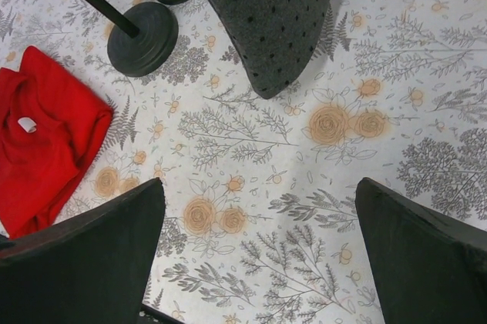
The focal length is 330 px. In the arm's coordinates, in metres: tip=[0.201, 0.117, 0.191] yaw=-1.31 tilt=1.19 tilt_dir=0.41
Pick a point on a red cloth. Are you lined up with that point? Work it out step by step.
Red cloth: at (30, 165)
Spot straight below the gripper: (332, 214)
Offset right in the image ≈ -0.392 m
Offset up in the image ≈ 0.072 m
Image right, in the arm's axes = (cos(yaw), sin(yaw)) = (cos(-1.31), sin(-1.31)) = (0.258, -0.966)
Image up, in the arm's axes = (-sin(yaw), cos(yaw)) = (0.966, 0.258)
Move = offset right · image right + offset up · image up = -0.392 · (0.258, -0.966) + 0.072 · (0.966, 0.258) = (-0.032, 0.397) m
New position = tip + move = (0.201, 0.117) + (-0.032, 0.397) = (0.169, 0.514) m
Length of the move = √((-0.032)² + 0.397²) = 0.398 m
Lined up (within 0.02 m)? 0.398 ≥ 0.02, so no
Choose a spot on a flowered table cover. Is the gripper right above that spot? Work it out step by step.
Flowered table cover: at (431, 105)
Spot straight below the gripper: (332, 214)
Offset right in the image ≈ 0.099 m
Offset up in the image ≈ 0.098 m
Image right, in the arm's axes = (cos(yaw), sin(yaw)) = (cos(-1.31), sin(-1.31)) = (0.258, -0.966)
Image up, in the arm's axes = (-sin(yaw), cos(yaw)) = (0.966, 0.258)
Move = offset right · image right + offset up · image up = 0.099 · (0.258, -0.966) + 0.098 · (0.966, 0.258) = (0.120, -0.070) m
New position = tip + move = (0.201, 0.117) + (0.120, -0.070) = (0.321, 0.047) m
Length of the move = √(0.120² + (-0.070)²) = 0.139 m
Lined up (within 0.02 m)? 0.139 ≥ 0.02, so no
